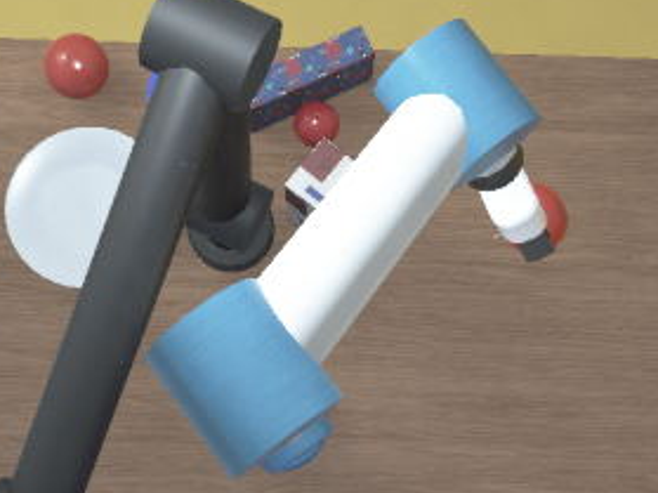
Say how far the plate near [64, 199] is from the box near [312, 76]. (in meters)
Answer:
~0.4 m
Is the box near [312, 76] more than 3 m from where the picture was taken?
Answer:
no
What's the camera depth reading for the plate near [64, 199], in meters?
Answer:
That's 1.5 m.
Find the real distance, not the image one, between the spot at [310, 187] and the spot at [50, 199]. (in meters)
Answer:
Estimated: 0.4 m.
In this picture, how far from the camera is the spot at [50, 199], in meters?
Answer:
It's about 1.5 m away.
